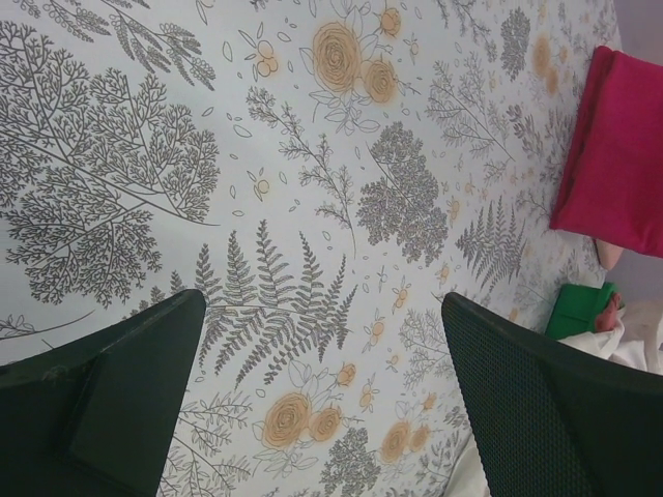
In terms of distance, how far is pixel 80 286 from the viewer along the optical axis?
177 millimetres

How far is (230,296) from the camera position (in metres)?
0.229

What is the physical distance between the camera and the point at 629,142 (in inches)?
18.66

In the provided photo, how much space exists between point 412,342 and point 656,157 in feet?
1.225

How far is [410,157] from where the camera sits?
0.308 m

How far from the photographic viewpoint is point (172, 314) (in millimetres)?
122

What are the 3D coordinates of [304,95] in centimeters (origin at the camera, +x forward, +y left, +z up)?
(23.5, 1.1, 9.1)

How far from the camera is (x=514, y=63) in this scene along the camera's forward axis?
38.2 cm

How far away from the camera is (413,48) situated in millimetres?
287

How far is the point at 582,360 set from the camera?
0.275 feet

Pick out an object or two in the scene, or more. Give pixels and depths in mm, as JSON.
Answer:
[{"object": "crimson shirt", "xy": [616, 155], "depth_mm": 480}]

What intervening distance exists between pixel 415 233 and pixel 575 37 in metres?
0.341

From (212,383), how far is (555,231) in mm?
487

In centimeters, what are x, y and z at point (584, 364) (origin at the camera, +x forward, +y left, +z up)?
(8.1, -5.3, -2.3)

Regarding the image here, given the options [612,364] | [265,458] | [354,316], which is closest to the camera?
[612,364]

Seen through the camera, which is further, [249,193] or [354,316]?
[354,316]

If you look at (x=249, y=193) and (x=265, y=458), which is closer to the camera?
(x=249, y=193)

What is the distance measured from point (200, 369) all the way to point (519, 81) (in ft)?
1.275
